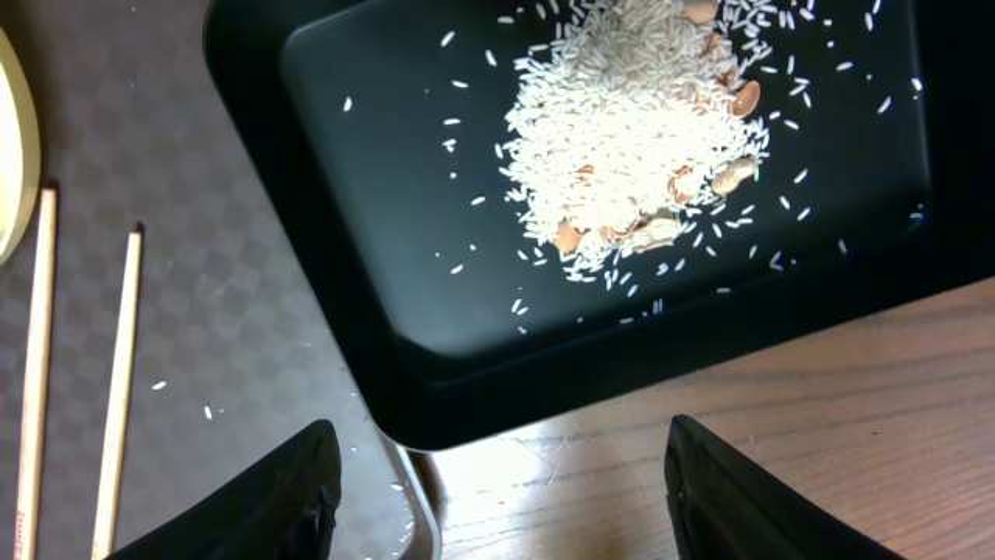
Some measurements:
<question>Align with the chopsticks near column 38, row 358: left or right?</question>
<answer>left</answer>
<question>With respect to the gripper, is the black tray near column 389, row 234 located on the left or on the right?</question>
<answer>left</answer>
<question>If the end effector travels 30 cm straight along where it's pointed, does it stop short of the chopsticks near column 38, row 358? Answer yes or no.</question>
<answer>no</answer>
<question>Checking: how far is the black tray near column 389, row 234 from my camera right now? Measure in centimetres.</question>
<answer>roughly 22.2 cm</answer>
